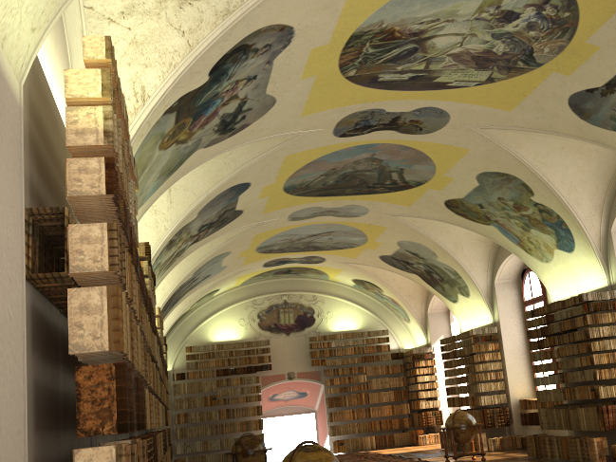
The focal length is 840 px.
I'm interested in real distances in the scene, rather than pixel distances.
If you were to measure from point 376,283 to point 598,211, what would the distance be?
15.7 m

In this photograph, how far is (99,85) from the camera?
6413mm

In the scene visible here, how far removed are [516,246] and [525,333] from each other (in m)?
5.15

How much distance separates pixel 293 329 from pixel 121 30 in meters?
27.0

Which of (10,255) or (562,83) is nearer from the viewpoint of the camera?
(10,255)

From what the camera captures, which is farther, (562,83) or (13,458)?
(562,83)

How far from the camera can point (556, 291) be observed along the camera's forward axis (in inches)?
883

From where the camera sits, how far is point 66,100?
21.0ft

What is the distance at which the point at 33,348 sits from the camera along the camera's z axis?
6.40 m

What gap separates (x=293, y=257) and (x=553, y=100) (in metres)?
17.6

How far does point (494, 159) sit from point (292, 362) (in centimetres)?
1877

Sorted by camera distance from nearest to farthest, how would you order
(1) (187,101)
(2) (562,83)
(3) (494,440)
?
(1) (187,101) → (2) (562,83) → (3) (494,440)

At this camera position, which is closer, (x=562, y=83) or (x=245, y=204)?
(x=562, y=83)

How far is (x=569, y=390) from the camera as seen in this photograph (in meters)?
20.2

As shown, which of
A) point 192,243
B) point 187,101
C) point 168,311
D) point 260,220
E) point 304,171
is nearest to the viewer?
point 187,101

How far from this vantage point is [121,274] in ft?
20.9

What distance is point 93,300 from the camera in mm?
6071

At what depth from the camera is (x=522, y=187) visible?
19.8 m

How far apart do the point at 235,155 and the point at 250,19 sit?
675 centimetres

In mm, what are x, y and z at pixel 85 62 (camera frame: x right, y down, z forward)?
(-1677, -1282, 6498)

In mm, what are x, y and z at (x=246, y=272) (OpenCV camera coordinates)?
(-2376, 1617, 33000)

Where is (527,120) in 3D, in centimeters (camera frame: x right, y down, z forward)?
(442, -222, 1666)

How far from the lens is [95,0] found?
9442 mm
